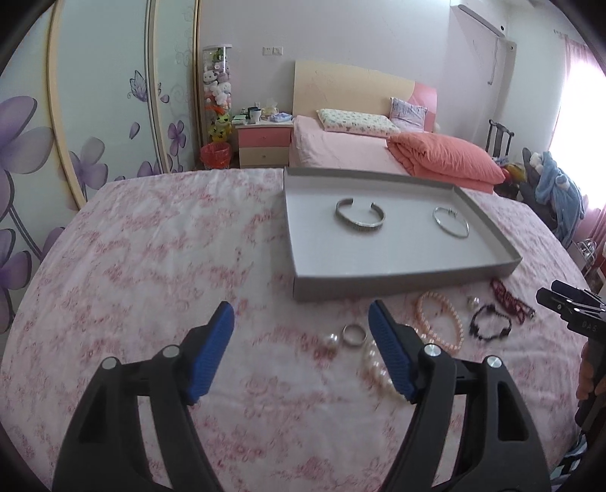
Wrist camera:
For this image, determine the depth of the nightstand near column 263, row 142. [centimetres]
175.7 cm
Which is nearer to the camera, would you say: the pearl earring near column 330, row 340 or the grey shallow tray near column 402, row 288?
the pearl earring
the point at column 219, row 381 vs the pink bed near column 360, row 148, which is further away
the pink bed near column 360, row 148
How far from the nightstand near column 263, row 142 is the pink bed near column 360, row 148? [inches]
32.0 in
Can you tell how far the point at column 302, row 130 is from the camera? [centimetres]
157.9 cm
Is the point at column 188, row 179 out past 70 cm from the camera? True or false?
false
